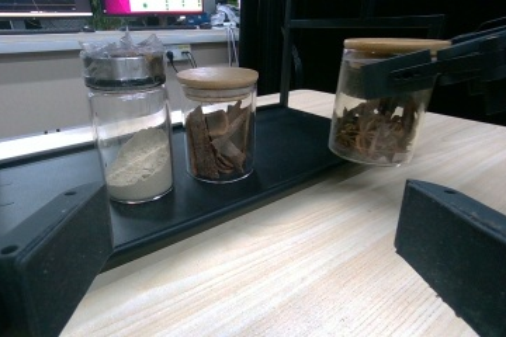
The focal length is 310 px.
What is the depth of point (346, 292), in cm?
16.7
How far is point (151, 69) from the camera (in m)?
0.202
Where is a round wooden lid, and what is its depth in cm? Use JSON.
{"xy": [224, 77], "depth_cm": 23.4}
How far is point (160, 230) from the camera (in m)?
0.197
